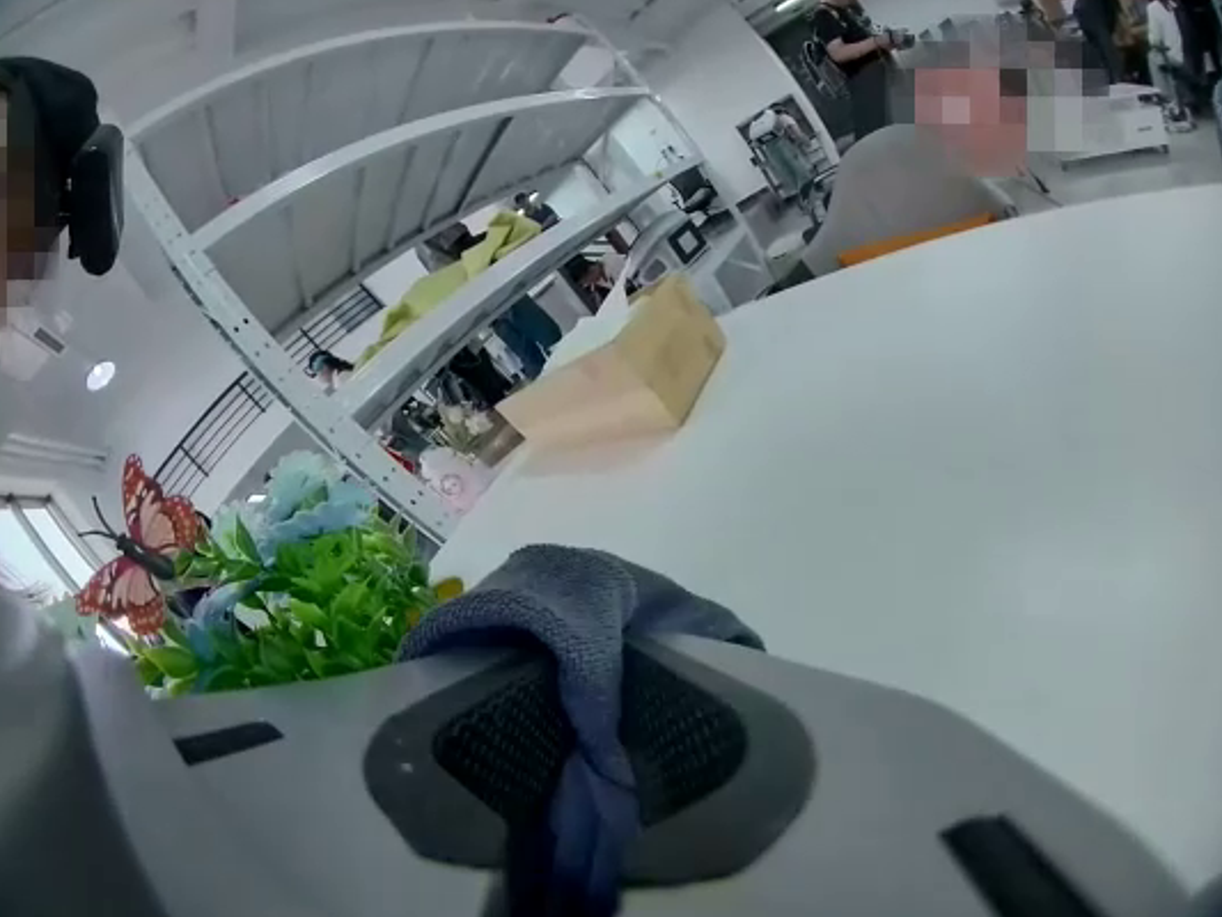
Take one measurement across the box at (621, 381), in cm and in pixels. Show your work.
Physical size ≈ 7.8 cm
Edge pixels: (595, 349), (659, 430)
Apparent size = √((659 - 595)² + (430 - 349)²) = 103 px
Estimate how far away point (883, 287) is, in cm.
19.5
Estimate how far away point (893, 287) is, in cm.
18.8
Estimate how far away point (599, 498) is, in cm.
26.0
